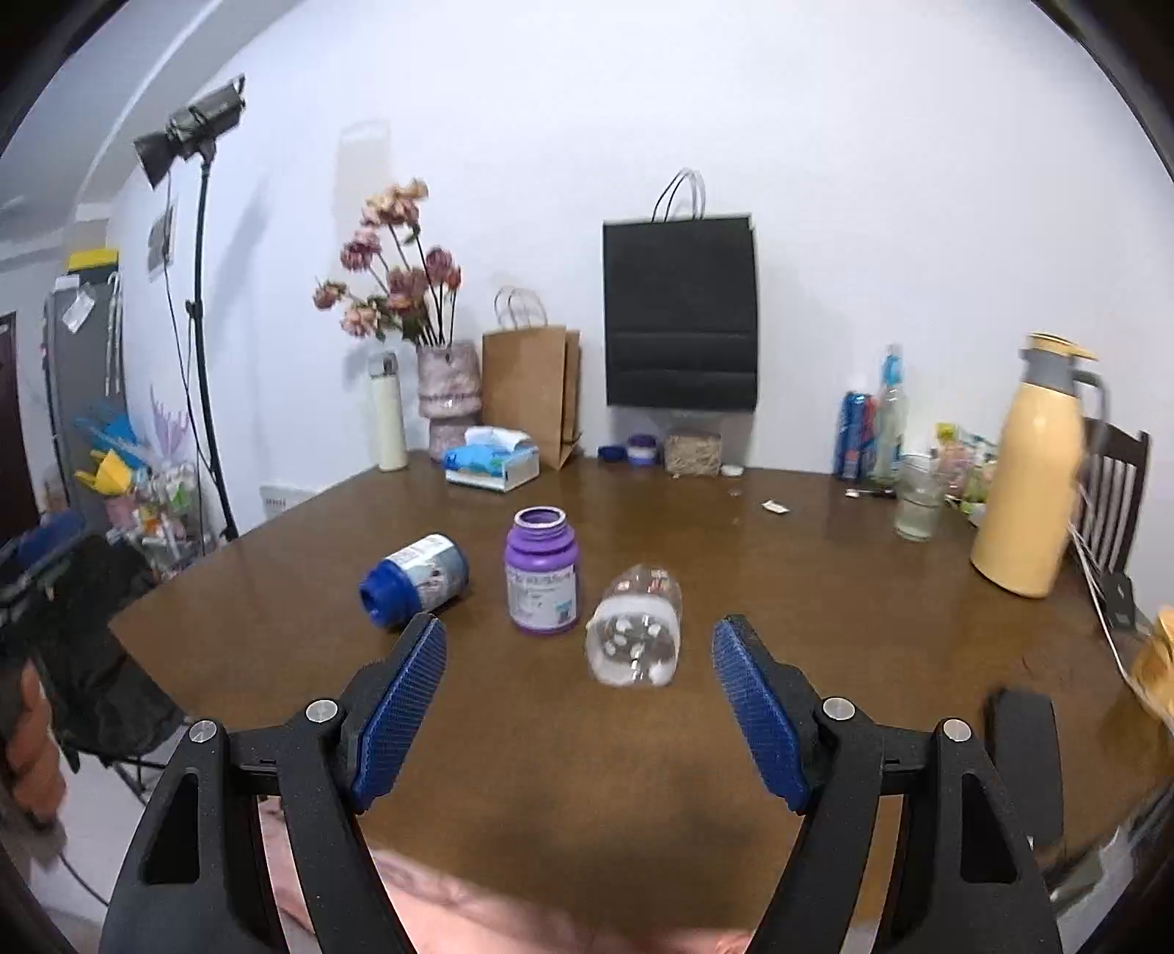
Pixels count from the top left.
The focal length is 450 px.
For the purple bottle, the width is 58 mm.
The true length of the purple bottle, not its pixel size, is 110 mm.
